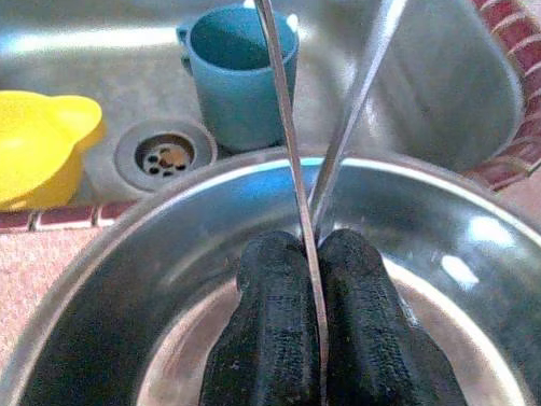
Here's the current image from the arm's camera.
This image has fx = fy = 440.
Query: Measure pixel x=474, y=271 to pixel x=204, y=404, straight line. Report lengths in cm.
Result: about 10.7 centimeters
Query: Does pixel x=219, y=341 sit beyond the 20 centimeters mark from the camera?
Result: no
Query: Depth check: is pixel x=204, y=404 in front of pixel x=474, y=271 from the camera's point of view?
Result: yes
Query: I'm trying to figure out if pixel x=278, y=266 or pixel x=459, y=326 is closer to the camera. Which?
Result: pixel x=278, y=266
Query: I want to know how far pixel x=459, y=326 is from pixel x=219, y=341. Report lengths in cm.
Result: about 10.1 centimeters
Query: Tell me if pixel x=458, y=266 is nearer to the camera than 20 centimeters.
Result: yes
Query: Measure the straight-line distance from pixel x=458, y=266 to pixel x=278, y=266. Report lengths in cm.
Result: about 8.9 centimeters
